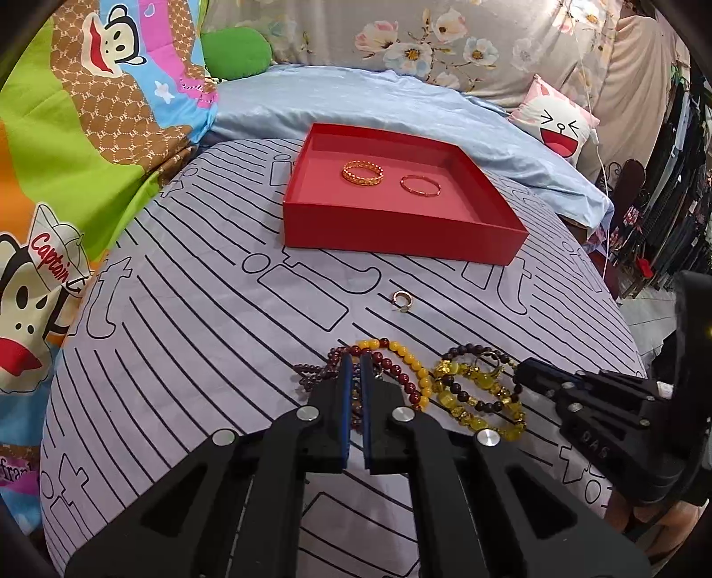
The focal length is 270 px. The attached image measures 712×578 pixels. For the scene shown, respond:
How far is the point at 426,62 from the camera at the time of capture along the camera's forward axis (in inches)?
35.61

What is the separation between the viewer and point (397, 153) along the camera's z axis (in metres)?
0.40

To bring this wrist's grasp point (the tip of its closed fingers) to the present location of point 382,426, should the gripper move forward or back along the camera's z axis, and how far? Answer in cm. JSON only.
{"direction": "back", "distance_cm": 5.4}

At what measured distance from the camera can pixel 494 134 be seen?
0.62 metres

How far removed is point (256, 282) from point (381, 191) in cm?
20.4

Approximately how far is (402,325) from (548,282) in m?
0.21

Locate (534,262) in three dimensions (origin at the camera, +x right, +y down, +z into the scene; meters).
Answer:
(0.229, -0.035, 0.294)

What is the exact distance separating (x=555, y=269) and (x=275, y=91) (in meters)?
0.73

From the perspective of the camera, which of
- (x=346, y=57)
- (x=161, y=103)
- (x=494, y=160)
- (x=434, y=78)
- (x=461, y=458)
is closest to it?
(x=461, y=458)

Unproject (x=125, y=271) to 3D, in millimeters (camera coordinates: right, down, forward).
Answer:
(-225, -17, 198)

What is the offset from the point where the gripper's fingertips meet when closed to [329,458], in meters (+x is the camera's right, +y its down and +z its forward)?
(-0.007, 0.012, -0.066)

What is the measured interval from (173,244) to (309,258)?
0.14 metres

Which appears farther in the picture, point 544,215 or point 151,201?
point 544,215

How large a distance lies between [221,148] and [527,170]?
2.234 feet

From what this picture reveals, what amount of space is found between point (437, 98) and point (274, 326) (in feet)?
3.50

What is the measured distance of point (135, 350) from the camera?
15.7 cm

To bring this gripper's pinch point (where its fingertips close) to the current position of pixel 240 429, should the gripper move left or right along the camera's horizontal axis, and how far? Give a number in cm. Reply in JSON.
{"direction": "left", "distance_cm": 7.2}

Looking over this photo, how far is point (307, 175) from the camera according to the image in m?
0.34

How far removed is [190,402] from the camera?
147 millimetres

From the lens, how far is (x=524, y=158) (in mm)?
534

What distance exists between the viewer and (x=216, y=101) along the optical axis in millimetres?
451

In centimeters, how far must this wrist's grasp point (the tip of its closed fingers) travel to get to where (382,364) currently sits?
5.9

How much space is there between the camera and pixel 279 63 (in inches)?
34.82

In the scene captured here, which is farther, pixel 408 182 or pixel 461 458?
pixel 408 182

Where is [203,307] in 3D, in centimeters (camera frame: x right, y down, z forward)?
(-12.1, 1.4, 19.4)

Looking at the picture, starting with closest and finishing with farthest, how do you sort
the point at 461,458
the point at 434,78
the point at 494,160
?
the point at 461,458 → the point at 494,160 → the point at 434,78

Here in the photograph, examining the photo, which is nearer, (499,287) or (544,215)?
(499,287)
